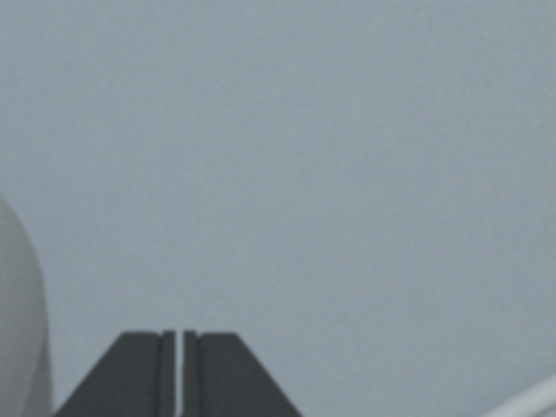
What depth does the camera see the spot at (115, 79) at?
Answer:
18.8 cm.
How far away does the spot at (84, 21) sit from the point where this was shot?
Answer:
18.4 cm.
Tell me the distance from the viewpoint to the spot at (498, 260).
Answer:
20.3 cm.
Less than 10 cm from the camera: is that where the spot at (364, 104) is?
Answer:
No.
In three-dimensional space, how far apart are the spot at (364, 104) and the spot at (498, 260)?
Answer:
3.8 cm.
